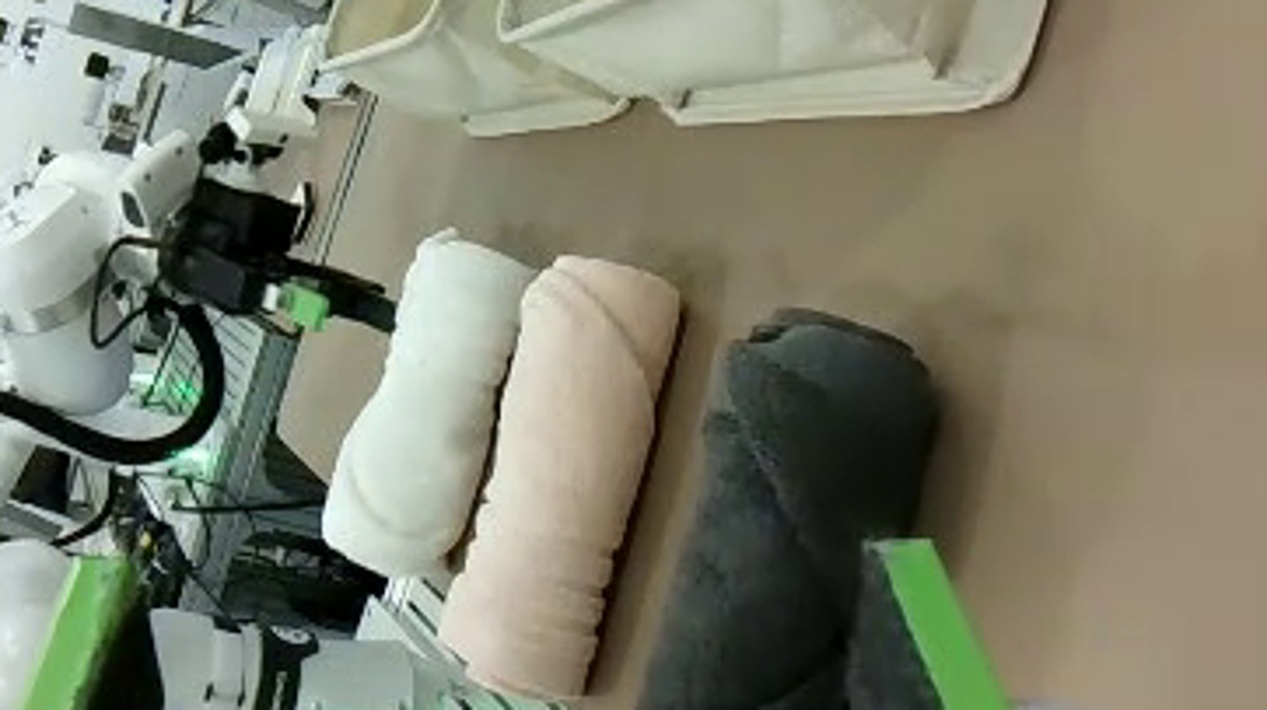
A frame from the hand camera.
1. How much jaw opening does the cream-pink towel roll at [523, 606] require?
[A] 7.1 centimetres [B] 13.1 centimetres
[A]
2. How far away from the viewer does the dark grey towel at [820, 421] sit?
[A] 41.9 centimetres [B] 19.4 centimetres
[A]
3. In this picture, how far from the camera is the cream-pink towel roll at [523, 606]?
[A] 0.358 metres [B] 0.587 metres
[B]
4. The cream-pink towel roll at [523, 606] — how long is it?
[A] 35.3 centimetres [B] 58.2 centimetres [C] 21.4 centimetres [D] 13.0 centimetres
[C]
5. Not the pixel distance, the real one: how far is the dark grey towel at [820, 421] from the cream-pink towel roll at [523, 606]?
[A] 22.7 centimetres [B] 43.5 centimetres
[A]
